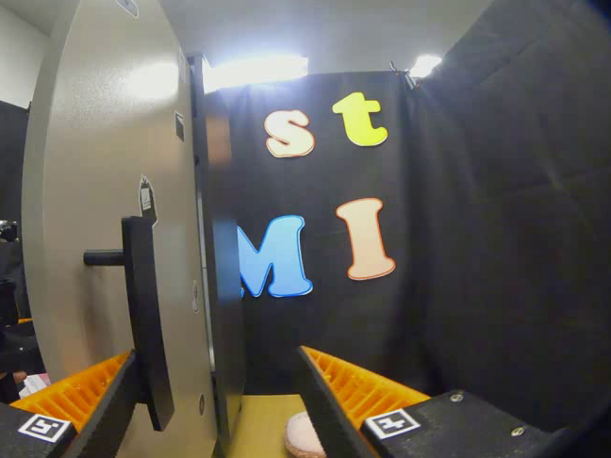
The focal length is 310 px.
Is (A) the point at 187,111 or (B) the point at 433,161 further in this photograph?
(B) the point at 433,161

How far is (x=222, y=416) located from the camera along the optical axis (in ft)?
1.374

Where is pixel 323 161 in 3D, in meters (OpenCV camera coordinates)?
(0.072, -0.263, 1.031)

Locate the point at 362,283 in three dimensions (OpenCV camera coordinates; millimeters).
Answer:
(185, 189, 922)

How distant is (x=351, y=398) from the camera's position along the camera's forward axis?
3.99 inches

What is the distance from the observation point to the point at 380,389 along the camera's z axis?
0.342 ft

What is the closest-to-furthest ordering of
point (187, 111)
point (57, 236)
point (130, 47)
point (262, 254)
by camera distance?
point (57, 236), point (130, 47), point (187, 111), point (262, 254)

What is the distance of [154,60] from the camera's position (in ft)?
0.846

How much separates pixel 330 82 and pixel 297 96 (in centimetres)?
16.9

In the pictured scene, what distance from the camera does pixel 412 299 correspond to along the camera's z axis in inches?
36.05

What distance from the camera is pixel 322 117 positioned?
1089mm

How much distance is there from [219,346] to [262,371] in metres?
0.491

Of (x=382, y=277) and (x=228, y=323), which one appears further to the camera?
(x=382, y=277)

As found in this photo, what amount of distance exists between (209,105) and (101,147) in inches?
15.09

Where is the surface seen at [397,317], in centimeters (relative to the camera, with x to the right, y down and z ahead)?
(31.1, 31.3, 90.3)

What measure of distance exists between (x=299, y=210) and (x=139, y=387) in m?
0.877

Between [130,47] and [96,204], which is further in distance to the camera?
[130,47]

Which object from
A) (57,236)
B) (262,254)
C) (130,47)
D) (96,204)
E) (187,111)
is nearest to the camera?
(57,236)

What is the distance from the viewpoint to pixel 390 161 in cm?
103.2

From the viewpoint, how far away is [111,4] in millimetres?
143

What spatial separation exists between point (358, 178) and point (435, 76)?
0.543 metres

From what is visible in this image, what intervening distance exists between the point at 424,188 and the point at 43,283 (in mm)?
1040

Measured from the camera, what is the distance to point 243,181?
0.996 m
